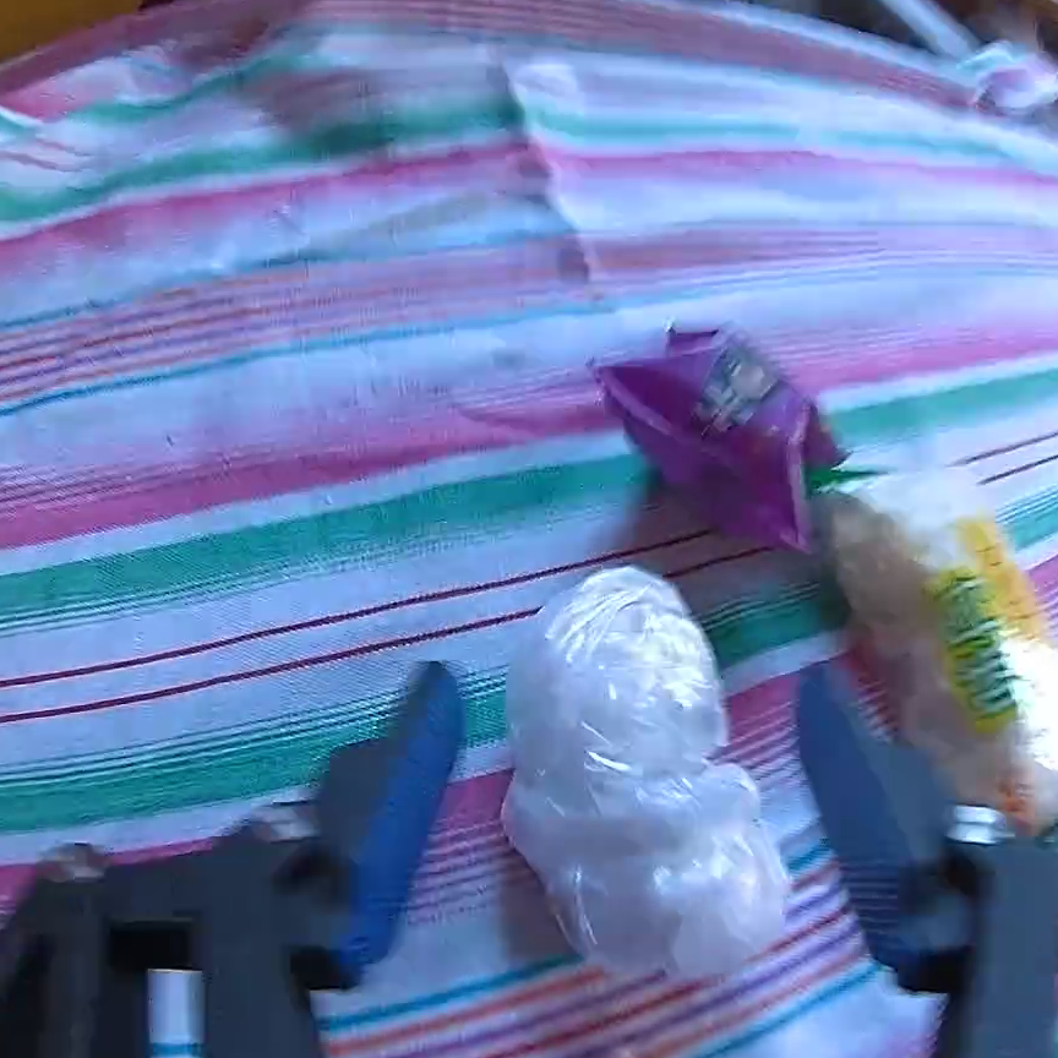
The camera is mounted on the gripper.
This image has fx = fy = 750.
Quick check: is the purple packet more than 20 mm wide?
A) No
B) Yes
B
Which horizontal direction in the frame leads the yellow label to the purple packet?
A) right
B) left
B
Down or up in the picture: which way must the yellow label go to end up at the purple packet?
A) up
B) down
A
